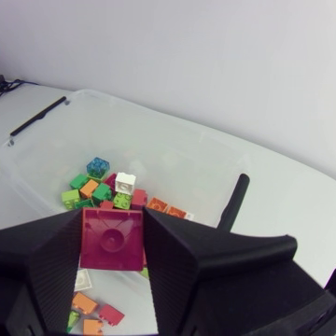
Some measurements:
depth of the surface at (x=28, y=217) 33.4 centimetres
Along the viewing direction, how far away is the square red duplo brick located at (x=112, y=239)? 9.5 centimetres
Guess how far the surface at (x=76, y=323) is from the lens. 23.3 centimetres
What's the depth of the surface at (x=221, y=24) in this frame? 36.9 centimetres
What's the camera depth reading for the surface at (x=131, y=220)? 9.9 centimetres
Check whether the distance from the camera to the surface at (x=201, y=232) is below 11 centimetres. Yes
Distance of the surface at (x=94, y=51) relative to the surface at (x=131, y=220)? 57.4 centimetres
